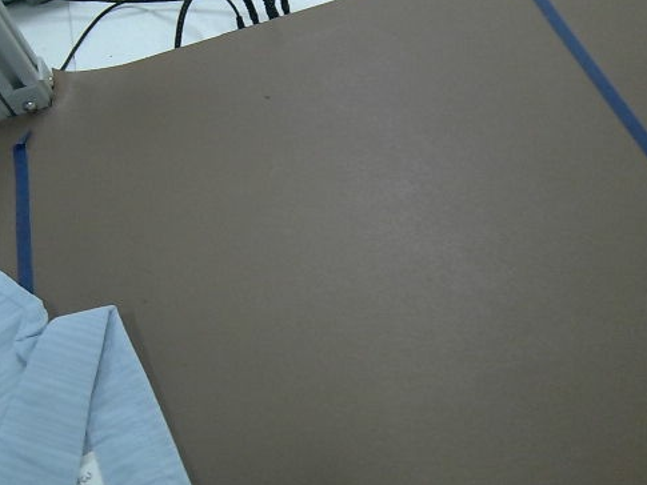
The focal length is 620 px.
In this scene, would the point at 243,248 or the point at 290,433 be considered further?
the point at 243,248

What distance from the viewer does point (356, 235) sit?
14.96 inches

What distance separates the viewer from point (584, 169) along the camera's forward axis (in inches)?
15.26

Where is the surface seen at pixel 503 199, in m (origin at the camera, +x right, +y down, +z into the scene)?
(0.109, -0.026, 0.383)

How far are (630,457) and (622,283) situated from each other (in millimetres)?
95

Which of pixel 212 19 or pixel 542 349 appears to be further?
pixel 212 19

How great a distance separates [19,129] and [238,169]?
177mm

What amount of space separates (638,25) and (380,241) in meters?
0.250

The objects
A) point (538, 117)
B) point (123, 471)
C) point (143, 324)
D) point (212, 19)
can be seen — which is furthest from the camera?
point (212, 19)

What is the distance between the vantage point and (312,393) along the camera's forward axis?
0.329 m

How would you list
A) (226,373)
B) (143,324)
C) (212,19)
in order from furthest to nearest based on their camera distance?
(212,19) > (143,324) > (226,373)

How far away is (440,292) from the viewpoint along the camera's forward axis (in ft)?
1.160

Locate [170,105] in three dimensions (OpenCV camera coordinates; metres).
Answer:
(-0.114, -0.101, 0.455)

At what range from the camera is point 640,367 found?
1.052 feet

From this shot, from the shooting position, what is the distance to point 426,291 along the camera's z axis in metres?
0.355

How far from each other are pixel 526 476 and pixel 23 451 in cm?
26.2

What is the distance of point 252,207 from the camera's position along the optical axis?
1.310 feet

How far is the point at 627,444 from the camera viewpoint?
30.1cm

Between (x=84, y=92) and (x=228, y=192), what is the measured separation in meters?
0.159

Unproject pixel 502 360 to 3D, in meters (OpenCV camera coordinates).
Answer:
(0.094, 0.063, 0.329)

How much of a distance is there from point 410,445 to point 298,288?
0.110m

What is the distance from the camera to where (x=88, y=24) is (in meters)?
0.683

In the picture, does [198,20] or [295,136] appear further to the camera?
[198,20]
